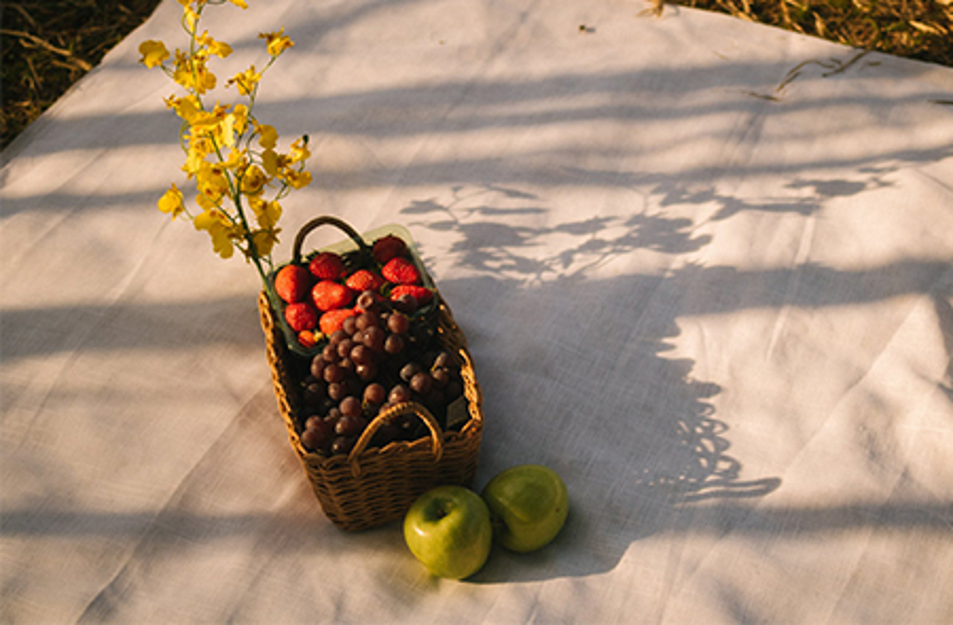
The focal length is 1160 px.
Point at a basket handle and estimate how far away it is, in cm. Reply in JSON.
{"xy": [388, 416], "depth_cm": 95.7}
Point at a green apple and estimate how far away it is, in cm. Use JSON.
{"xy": [450, 530], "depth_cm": 98.9}
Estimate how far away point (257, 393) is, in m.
1.170
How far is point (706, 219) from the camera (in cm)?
131.3
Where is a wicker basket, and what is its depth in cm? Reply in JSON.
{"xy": [390, 465], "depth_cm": 100.2}
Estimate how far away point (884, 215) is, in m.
1.302
